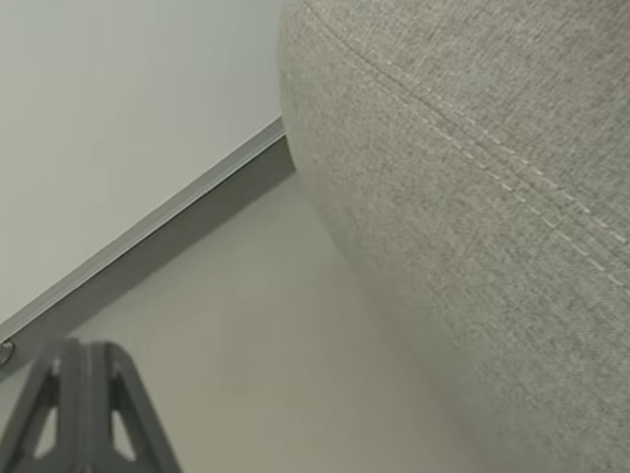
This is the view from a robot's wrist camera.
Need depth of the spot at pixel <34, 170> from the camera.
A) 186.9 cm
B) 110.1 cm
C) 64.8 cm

C)

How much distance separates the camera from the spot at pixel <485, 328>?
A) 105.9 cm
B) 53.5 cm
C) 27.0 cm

C)

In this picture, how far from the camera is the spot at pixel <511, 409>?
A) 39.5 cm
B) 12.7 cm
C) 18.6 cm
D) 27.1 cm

D)

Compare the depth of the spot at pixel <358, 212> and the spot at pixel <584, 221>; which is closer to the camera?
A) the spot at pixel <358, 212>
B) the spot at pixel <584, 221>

B)

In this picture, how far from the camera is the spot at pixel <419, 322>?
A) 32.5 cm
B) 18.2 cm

A)

